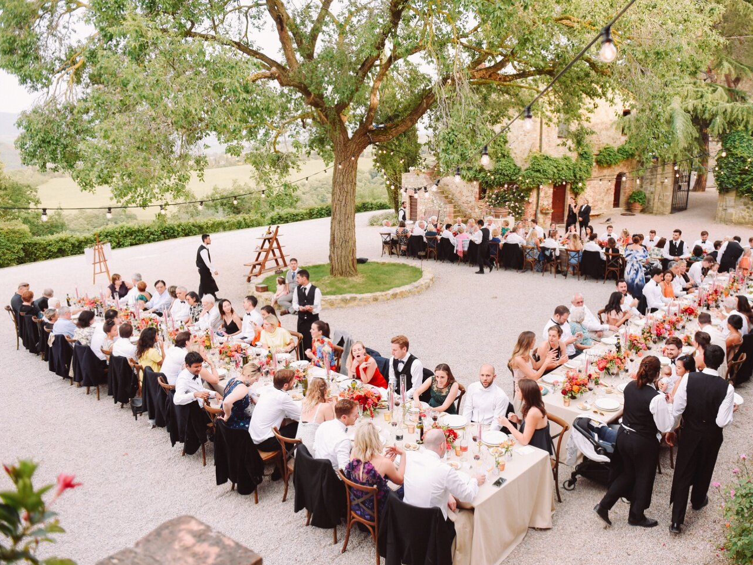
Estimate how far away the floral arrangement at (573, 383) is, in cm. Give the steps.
Edges: (561, 384), (588, 384)
Real size ~ 27.2 cm
Size in the image = 588 - 561 = 27 px
Focal length ~ 570 px
Depth = focal length * real size / size in the image = 570 * 27.2 / 27 = 574.2 cm
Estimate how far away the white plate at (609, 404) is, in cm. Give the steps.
Edges: (594, 402), (621, 406)
Real size ~ 26.0 cm
Size in the image = sqrt((621 - 594)**2 + (406 - 402)**2) = 27 px
Depth = focal length * real size / size in the image = 570 * 26.0 / 27 = 548.9 cm
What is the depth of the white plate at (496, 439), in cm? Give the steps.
Edges: (481, 437), (507, 439)
Real size ~ 22.4 cm
Size in the image = sqrt((507 - 481)**2 + (439 - 437)**2) = 26 px
Depth = focal length * real size / size in the image = 570 * 22.4 / 26 = 491.1 cm
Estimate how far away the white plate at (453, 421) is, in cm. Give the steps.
Edges: (438, 420), (467, 423)
Real size ~ 25.7 cm
Size in the image = sqrt((467 - 438)**2 + (423 - 420)**2) = 29 px
Depth = focal length * real size / size in the image = 570 * 25.7 / 29 = 505.1 cm
